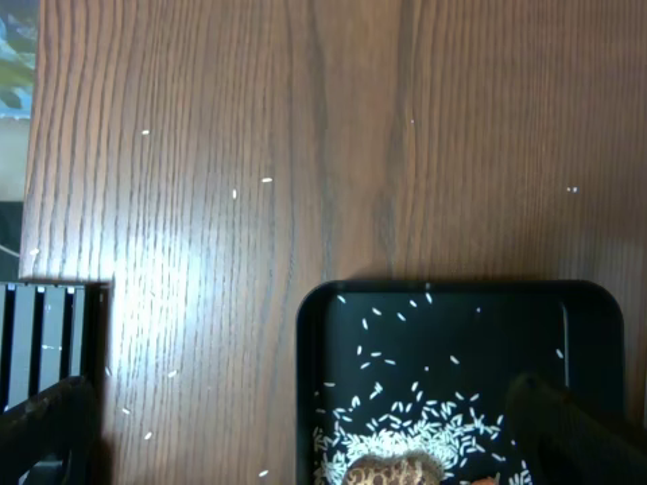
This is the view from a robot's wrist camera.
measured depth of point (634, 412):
29.3 centimetres
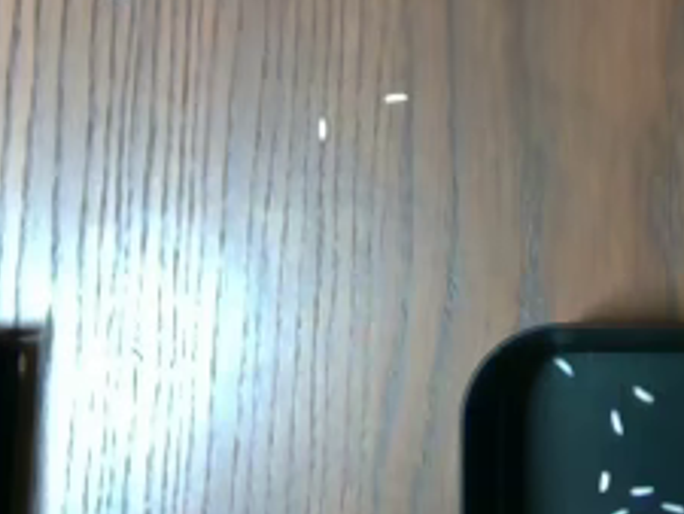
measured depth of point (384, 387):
29.7 centimetres
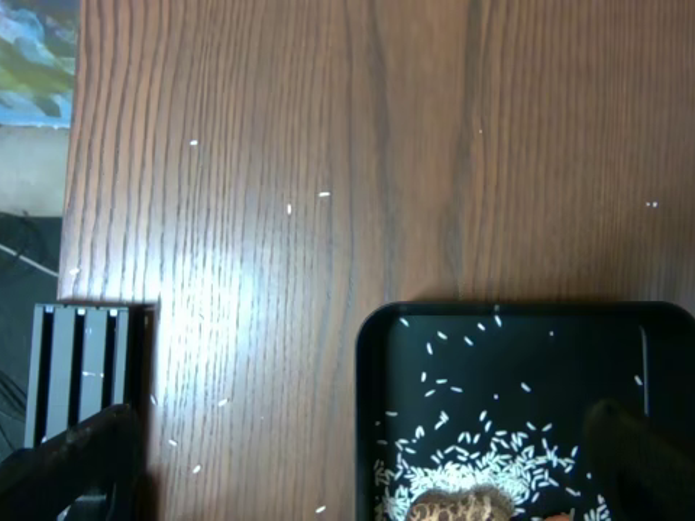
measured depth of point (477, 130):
29.3 centimetres
